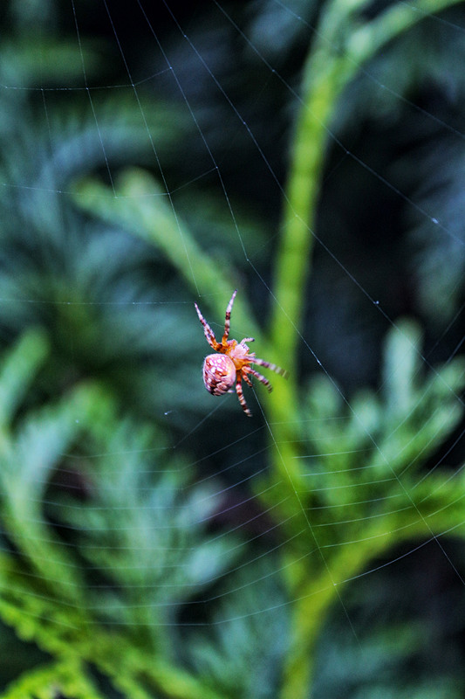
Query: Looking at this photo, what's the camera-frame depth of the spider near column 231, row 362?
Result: 132 millimeters
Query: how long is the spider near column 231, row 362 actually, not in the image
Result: 17 millimeters
